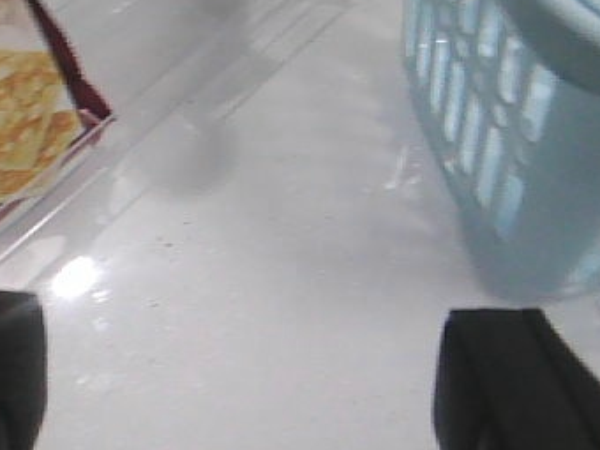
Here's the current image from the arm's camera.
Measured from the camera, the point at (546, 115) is 11.8 inches away.
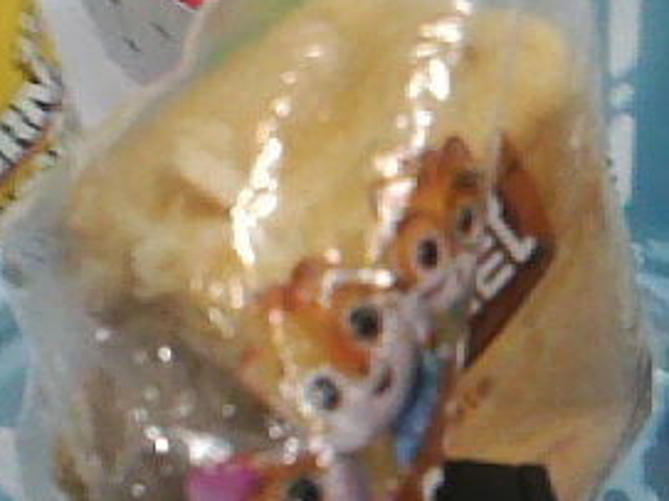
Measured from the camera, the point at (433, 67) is 4.4 inches away.
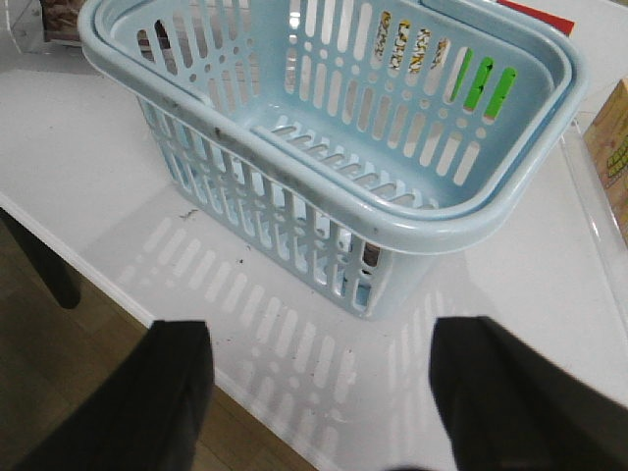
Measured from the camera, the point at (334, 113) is 20.2 inches away.
